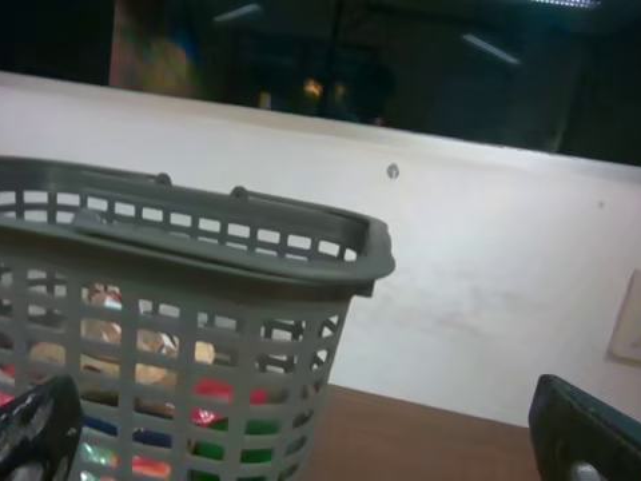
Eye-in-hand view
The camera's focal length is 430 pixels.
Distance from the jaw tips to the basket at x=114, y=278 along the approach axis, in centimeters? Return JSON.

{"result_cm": 13.8}

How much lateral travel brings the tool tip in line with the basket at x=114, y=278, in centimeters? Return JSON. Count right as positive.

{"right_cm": -11.0}

